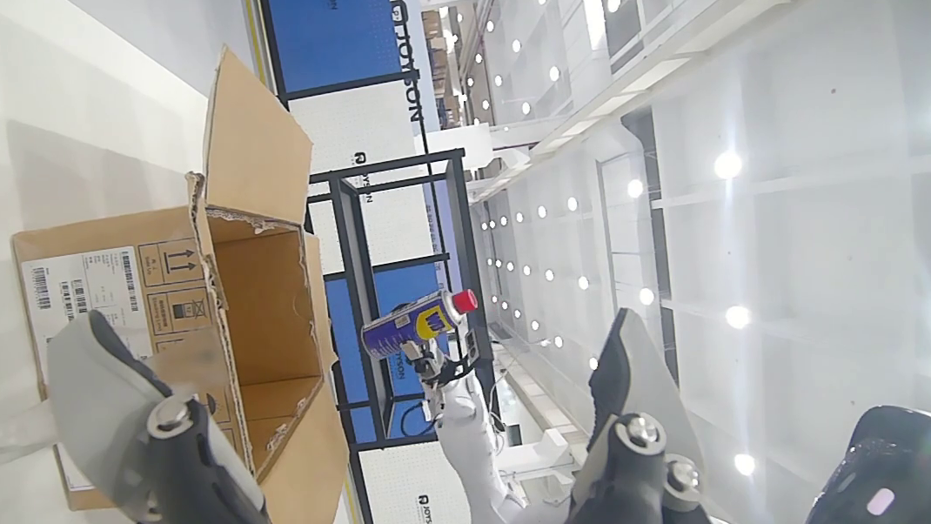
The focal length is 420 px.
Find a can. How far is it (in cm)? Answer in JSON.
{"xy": [433, 316], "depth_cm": 65.1}
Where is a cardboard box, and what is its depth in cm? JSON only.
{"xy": [213, 287], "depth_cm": 32.0}
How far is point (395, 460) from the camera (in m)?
3.25
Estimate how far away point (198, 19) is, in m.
2.15
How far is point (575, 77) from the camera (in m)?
5.04
